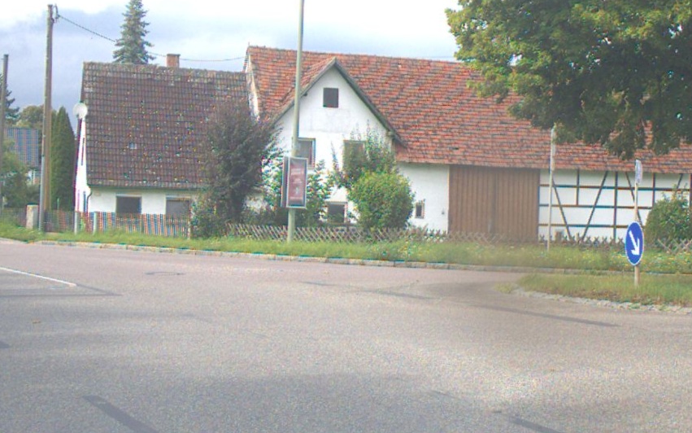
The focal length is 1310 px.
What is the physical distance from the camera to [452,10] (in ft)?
69.0

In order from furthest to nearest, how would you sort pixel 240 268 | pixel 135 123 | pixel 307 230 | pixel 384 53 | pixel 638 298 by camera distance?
pixel 384 53 → pixel 135 123 → pixel 307 230 → pixel 240 268 → pixel 638 298

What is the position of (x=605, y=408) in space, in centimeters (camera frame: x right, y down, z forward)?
(188, 133, 949)

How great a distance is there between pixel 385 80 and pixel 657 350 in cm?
4815

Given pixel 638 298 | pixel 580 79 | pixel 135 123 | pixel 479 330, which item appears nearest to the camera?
pixel 479 330

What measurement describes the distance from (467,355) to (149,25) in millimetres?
66305

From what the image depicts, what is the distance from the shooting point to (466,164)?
5873cm

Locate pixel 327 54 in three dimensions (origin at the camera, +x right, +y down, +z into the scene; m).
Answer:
(-0.88, -7.17, 61.09)

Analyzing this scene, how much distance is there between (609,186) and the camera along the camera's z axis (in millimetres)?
60527

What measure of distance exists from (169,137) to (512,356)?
4543 centimetres

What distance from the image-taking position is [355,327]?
14756 millimetres

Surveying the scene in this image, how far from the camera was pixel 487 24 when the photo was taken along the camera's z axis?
2092 cm

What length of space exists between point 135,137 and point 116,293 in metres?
37.1

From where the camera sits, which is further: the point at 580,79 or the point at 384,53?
the point at 384,53

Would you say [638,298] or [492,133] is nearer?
[638,298]

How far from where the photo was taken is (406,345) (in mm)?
13145

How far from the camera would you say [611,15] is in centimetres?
1860

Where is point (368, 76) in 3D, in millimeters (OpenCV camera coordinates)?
(1037, -6141, 60548)

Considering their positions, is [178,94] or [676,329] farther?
[178,94]

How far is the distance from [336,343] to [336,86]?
44187 mm

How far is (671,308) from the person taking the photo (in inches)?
698

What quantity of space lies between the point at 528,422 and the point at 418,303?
953 centimetres

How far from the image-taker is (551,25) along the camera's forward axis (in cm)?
1930
